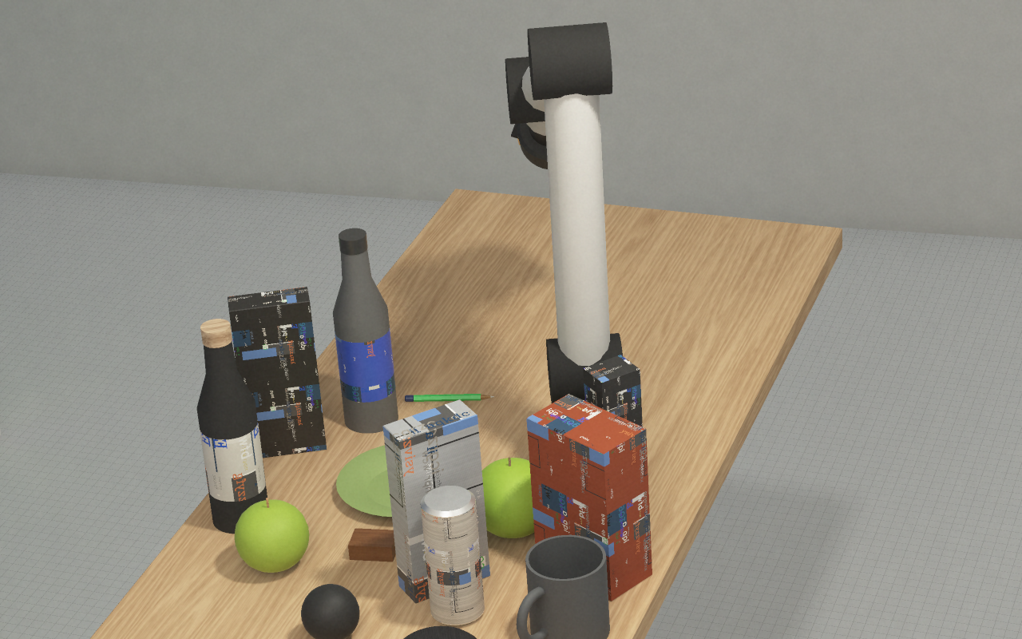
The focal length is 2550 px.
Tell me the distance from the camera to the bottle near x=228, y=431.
It's roughly 2.59 metres from the lens.
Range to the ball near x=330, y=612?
Roughly 2.43 metres from the viewpoint.
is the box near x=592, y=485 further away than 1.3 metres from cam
yes
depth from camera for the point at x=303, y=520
Its depth is about 2.57 metres.
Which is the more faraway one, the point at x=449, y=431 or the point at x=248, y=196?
It would be the point at x=248, y=196.
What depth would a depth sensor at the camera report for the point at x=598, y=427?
Its depth is about 2.46 metres.
